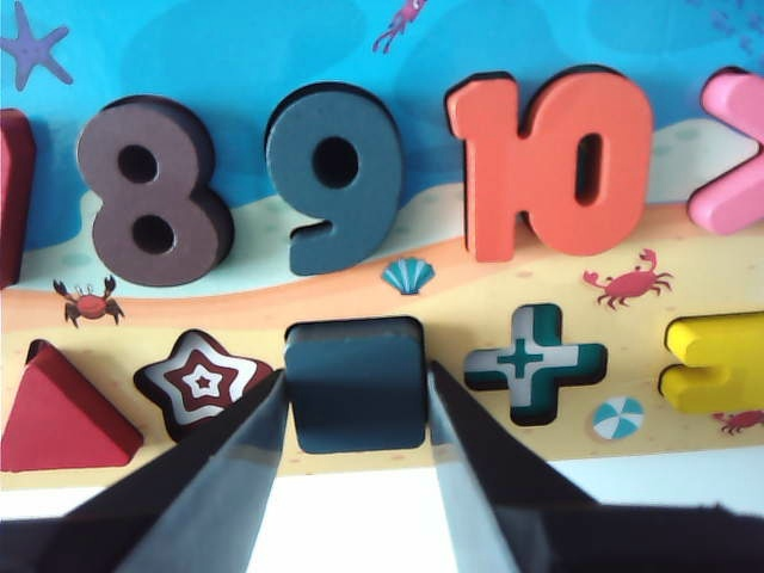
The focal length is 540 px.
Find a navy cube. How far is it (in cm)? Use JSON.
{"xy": [356, 373], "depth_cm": 11.9}
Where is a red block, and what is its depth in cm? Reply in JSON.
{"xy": [62, 426], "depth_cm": 14.4}
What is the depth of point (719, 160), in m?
0.127
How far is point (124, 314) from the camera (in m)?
0.141
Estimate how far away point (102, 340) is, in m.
0.143
